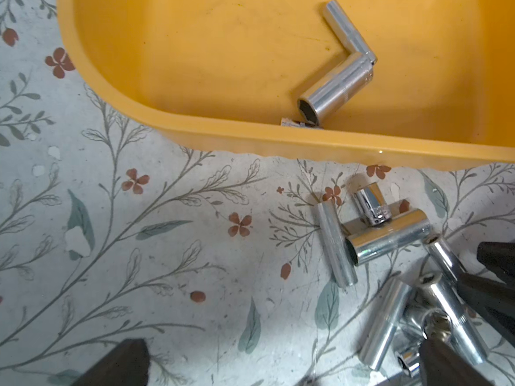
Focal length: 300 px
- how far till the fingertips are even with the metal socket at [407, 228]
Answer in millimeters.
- 79 mm.
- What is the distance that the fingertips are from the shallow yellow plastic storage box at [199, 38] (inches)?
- 6.7 in.
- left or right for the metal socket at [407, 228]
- Right.
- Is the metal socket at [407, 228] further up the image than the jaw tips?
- Yes.
